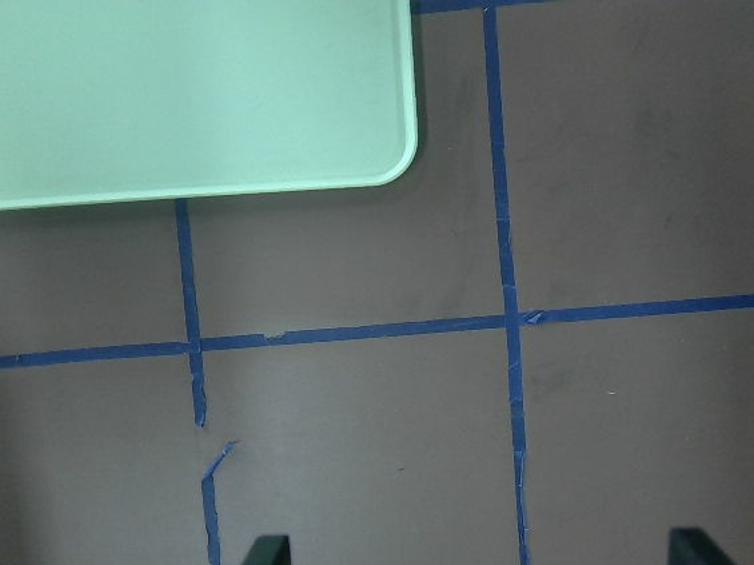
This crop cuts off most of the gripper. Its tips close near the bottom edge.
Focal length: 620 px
Only counting the approach direction, the light-green tray at [135, 99] is forward of the fingertip plane by 322 millimeters.
To grasp the light-green tray at [135, 99], the jaws have to slide left.
The gripper, to aim squarely at the light-green tray at [135, 99], must move in the image up.
